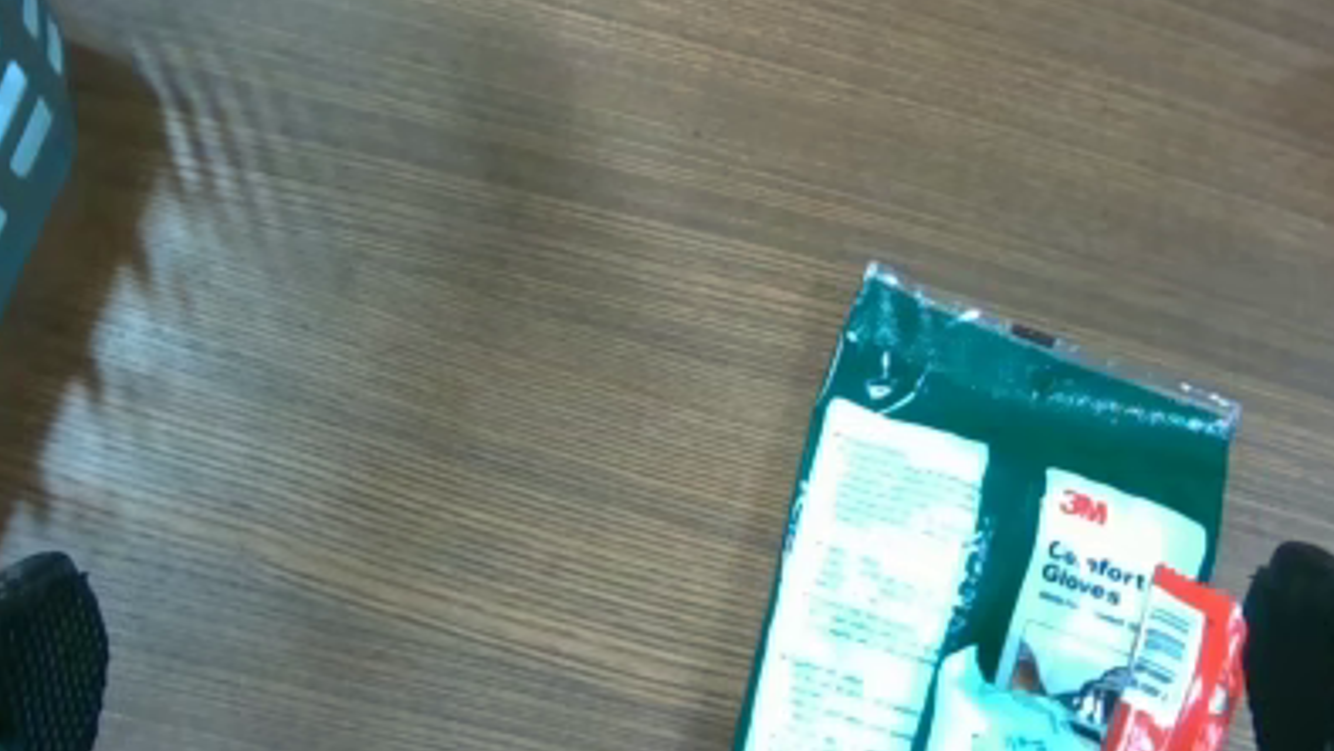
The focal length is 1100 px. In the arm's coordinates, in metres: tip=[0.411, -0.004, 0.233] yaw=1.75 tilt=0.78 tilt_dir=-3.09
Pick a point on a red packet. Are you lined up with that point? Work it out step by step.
Red packet: at (1166, 725)
Going straight down, the gripper lands at: (560, 593)
Offset right in the picture ≈ 0.182 m
Offset up in the picture ≈ -0.037 m
Picture right, in the arm's axes = (cos(yaw), sin(yaw)) = (cos(1.75), sin(1.75)) = (-0.178, 0.984)
Picture up, in the arm's axes = (-sin(yaw), cos(yaw)) = (-0.984, -0.178)
Move = offset right · picture right + offset up · picture up = 0.182 · (-0.178, 0.984) + (-0.037) · (-0.984, -0.178) = (0.004, 0.186) m
Goal = tip + move = (0.411, -0.004) + (0.004, 0.186) = (0.415, 0.182) m
Length of the move = √(0.004² + 0.186²) = 0.186 m
Lined up (within 0.02 m)? 0.186 ≥ 0.02, so no
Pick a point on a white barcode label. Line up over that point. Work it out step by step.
White barcode label: at (1166, 651)
Going straight down, the gripper lands at: (560, 593)
Offset right in the picture ≈ 0.185 m
Offset up in the picture ≈ -0.015 m
Picture right, in the arm's axes = (cos(yaw), sin(yaw)) = (cos(1.75), sin(1.75)) = (-0.178, 0.984)
Picture up, in the arm's axes = (-sin(yaw), cos(yaw)) = (-0.984, -0.178)
Move = offset right · picture right + offset up · picture up = 0.185 · (-0.178, 0.984) + (-0.015) · (-0.984, -0.178) = (-0.018, 0.185) m
Goal = tip + move = (0.411, -0.004) + (-0.018, 0.185) = (0.393, 0.181) m
Length of the move = √((-0.018)² + 0.185²) = 0.186 m
Lined up before the move (within 0.02 m)? 0.186 ≥ 0.02, so no
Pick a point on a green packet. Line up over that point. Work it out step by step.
Green packet: at (1017, 465)
Going straight down, the gripper lands at: (560, 593)
Offset right in the picture ≈ 0.140 m
Offset up in the picture ≈ 0.040 m
Picture right, in the arm's axes = (cos(yaw), sin(yaw)) = (cos(1.75), sin(1.75)) = (-0.178, 0.984)
Picture up, in the arm's axes = (-sin(yaw), cos(yaw)) = (-0.984, -0.178)
Move = offset right · picture right + offset up · picture up = 0.140 · (-0.178, 0.984) + 0.040 · (-0.984, -0.178) = (-0.064, 0.131) m
Goal = tip + move = (0.411, -0.004) + (-0.064, 0.131) = (0.347, 0.127) m
Length of the move = √((-0.064)² + 0.131²) = 0.146 m
Lined up before the move (within 0.02 m)? 0.146 ≥ 0.02, so no
